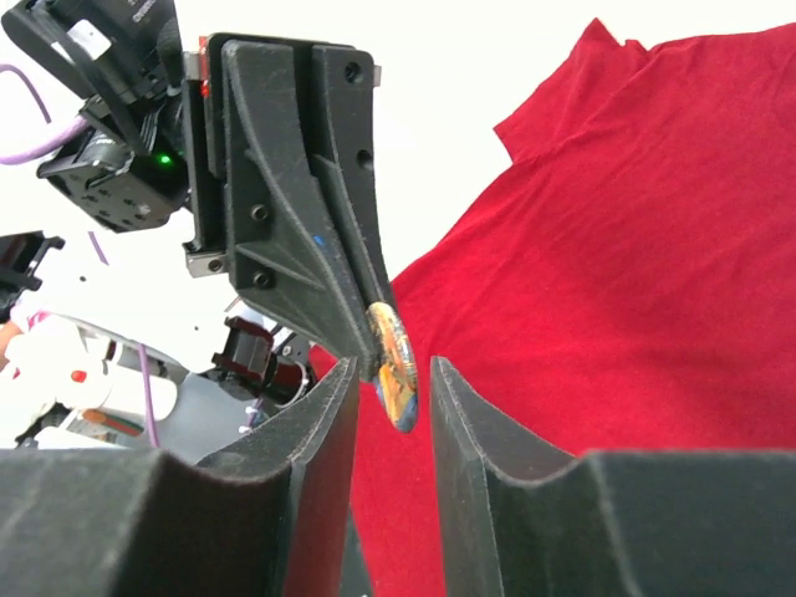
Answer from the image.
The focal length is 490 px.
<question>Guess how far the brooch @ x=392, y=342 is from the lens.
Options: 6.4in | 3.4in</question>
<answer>6.4in</answer>
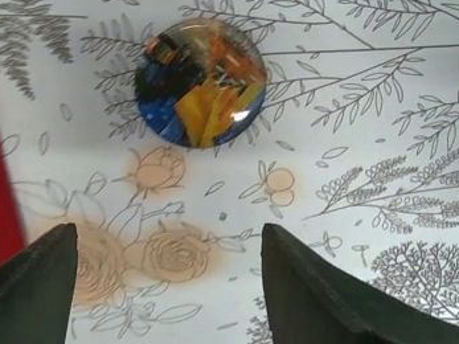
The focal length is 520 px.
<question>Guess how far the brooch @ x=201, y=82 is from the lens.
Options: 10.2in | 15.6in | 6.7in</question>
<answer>6.7in</answer>
